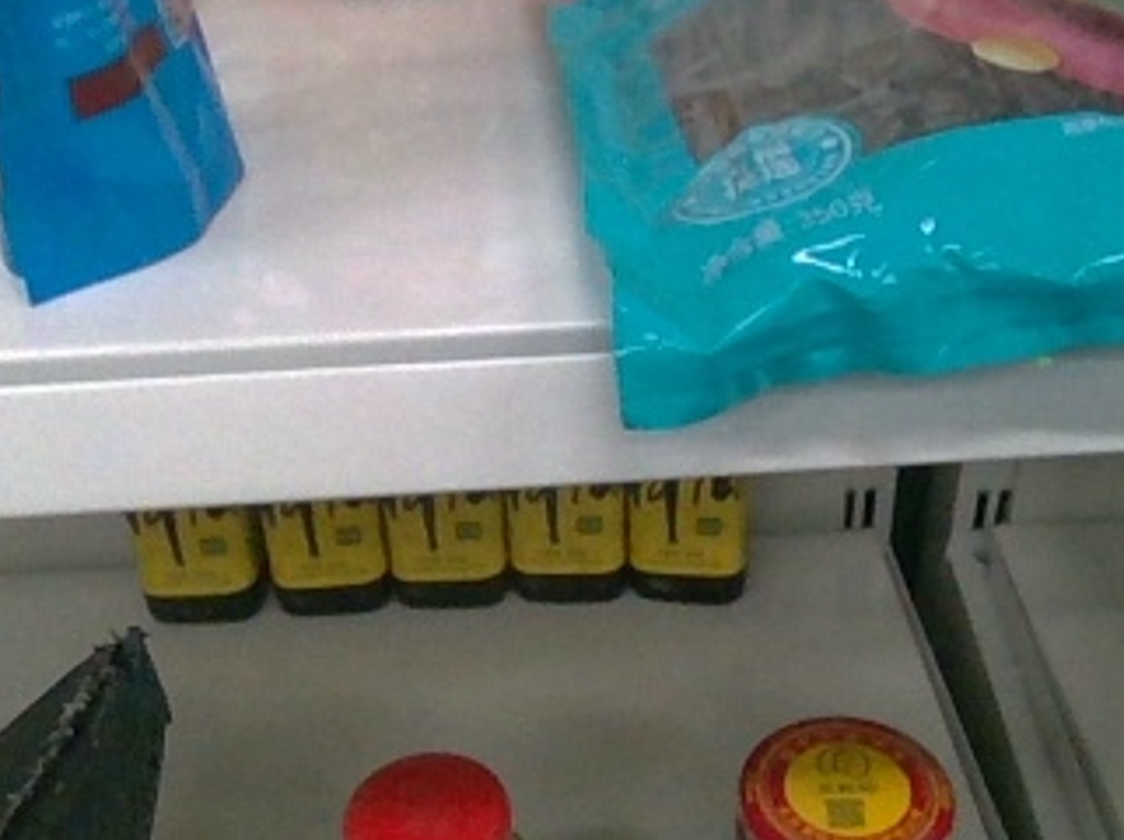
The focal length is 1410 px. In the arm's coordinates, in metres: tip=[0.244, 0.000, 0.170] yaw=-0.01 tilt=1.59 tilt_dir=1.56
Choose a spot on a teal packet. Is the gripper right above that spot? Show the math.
Teal packet: at (898, 131)
Spot straight below the gripper: below the image
Offset right in the image ~ 0.055 m
Offset up in the image ~ 0.219 m
Image right, in the arm's axes = (cos(yaw), sin(yaw)) = (cos(-0.01), sin(-0.01)) = (1.000, -0.010)
Image up, in the arm's axes = (-sin(yaw), cos(yaw)) = (0.010, 1.000)
Move = offset right * image right + offset up * image up = 0.055 * (1.000, -0.010) + 0.219 * (0.010, 1.000) = (0.057, 0.218) m
New position = tip + move = (0.244, 0.000) + (0.057, 0.218) = (0.301, 0.218) m
Length of the move = sqrt(0.057**2 + 0.218**2) = 0.225 m
Lined up (within 0.02 m)? 0.225 >= 0.02, so no
